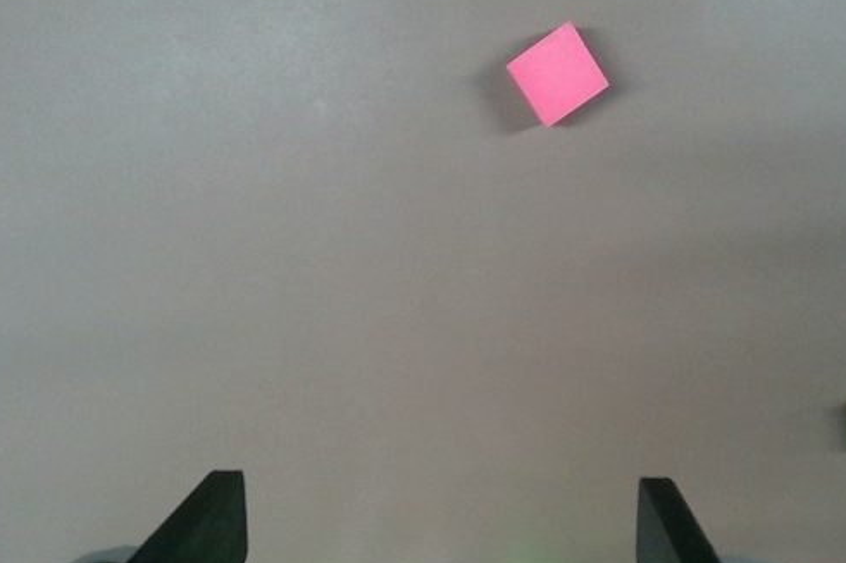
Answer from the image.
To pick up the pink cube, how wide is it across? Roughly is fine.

Somewhere near 60 mm.

